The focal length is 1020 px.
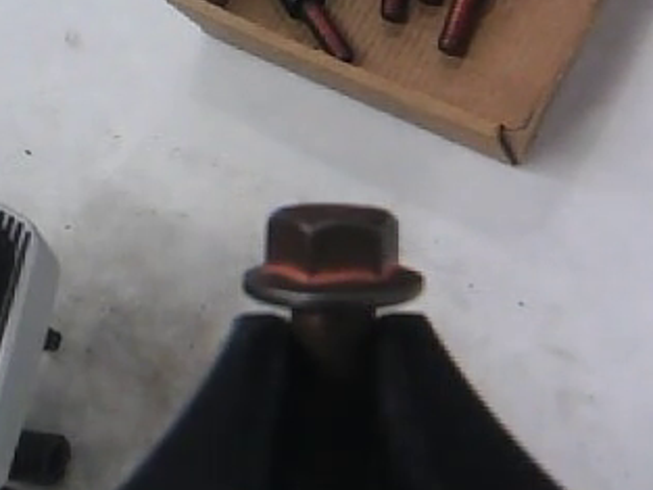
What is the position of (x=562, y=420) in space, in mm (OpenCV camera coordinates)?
(80, 58, 356)

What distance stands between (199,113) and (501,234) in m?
0.138

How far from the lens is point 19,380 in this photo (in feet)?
0.867

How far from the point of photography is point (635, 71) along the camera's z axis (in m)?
0.378

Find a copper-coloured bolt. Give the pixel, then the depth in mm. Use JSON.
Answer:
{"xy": [336, 257], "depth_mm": 110}

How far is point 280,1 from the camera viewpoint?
1.366ft

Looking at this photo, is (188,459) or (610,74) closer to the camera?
(188,459)

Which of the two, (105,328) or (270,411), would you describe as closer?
(270,411)

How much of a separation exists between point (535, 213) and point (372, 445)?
0.274 m

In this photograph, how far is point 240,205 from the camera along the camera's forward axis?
1.345 ft

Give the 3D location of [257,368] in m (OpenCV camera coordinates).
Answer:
(-0.007, 0.012, 0.102)

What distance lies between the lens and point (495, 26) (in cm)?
39.6

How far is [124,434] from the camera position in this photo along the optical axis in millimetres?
400

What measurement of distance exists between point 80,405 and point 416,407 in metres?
0.332

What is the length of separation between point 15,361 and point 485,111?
0.204 m

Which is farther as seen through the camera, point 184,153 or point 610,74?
point 184,153

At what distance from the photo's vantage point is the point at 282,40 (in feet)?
1.240

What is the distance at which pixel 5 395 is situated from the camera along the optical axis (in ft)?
0.850
